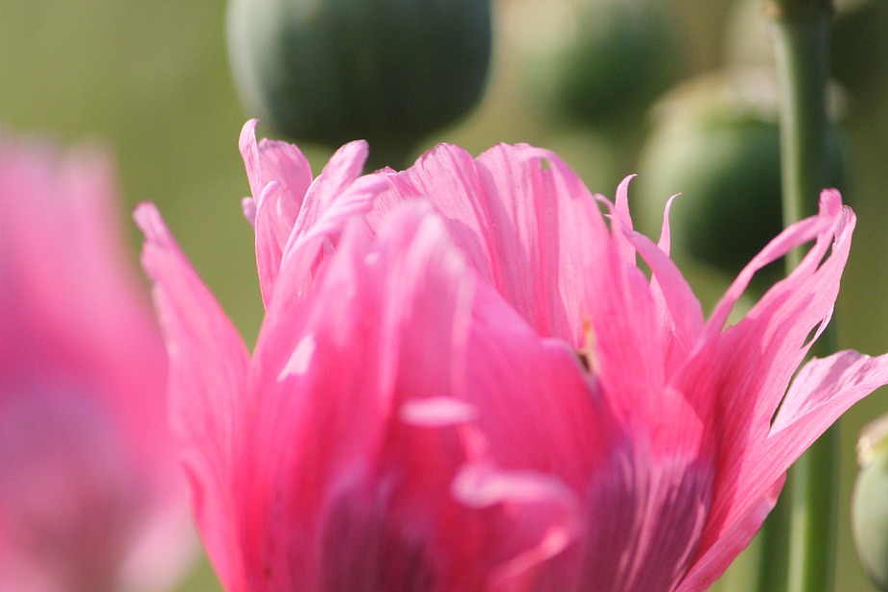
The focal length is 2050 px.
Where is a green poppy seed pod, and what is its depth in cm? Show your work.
Pixel: (718, 170)
Opposite edges: (704, 263), (736, 74)
Span in the image = √((736 − 704)² + (263 − 74)²) = 192 px
Physical span ≈ 3.5 cm
Distance from the camera = focal length × physical span / span in the image = 2050 × 3.5 / 192 = 37.4 cm
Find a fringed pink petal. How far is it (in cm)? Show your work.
Pixel: (200, 388)
Opposite edges: (149, 203), (234, 587)
Span in the image = √((234 − 149)² + (587 − 203)²) = 393 px
Physical span ≈ 4.5 cm
Distance from the camera = focal length × physical span / span in the image = 2050 × 4.5 / 393 = 23.5 cm
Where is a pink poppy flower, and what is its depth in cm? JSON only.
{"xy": [480, 423], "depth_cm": 23.0}
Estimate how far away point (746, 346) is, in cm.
24.5
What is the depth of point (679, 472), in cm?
24.3
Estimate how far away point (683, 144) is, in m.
0.383
